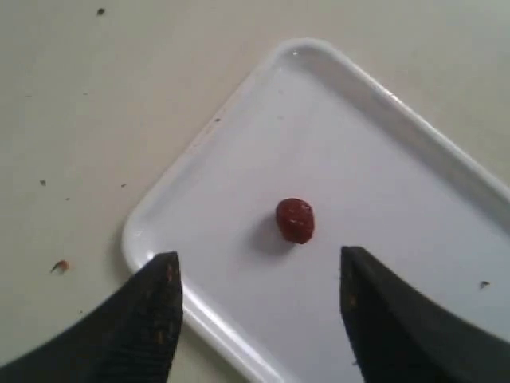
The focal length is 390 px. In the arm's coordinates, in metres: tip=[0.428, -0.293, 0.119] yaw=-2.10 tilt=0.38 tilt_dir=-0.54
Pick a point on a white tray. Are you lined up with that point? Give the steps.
White tray: at (311, 129)
Where the gripper would land: (255, 228)
Offset right in the picture ≈ 0.037 m
Offset up in the picture ≈ 0.064 m
Picture right, in the arm's axes = (cos(yaw), sin(yaw)) = (cos(-2.10), sin(-2.10)) = (-0.505, -0.863)
Picture up, in the arm's axes = (-sin(yaw), cos(yaw)) = (0.863, -0.505)
Move = offset right × picture right + offset up × picture up = 0.037 × (-0.505, -0.863) + 0.064 × (0.863, -0.505) = (0.037, -0.064) m
Goal = tip + move = (0.428, -0.293) + (0.037, -0.064) = (0.465, -0.357) m
Length of the move = √(0.037² + (-0.064)²) = 0.074 m
Lined up (within 0.02 m)? 0.074 ≥ 0.02, so no
